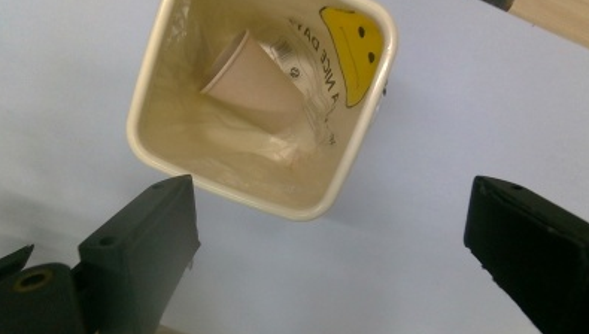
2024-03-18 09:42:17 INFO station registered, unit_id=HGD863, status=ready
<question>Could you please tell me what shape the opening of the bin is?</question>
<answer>Square with rounded corners</answer>
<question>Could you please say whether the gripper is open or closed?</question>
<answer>Open</answer>
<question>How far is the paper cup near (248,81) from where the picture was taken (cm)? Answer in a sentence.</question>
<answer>The estimated depth of the paper cup near (248,81) from the camera is 28.4 cm.</answer>
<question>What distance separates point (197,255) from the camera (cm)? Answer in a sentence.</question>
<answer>From the lens, point (197,255) is about 39.3 cm away.</answer>
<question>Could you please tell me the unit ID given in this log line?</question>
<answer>The unit ID in the log line is HGD863.</answer>
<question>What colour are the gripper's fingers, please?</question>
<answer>Black</answer>
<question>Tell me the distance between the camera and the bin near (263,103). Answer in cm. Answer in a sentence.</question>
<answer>The camera depth at the bin near (263,103) is 30.2 cm.</answer>
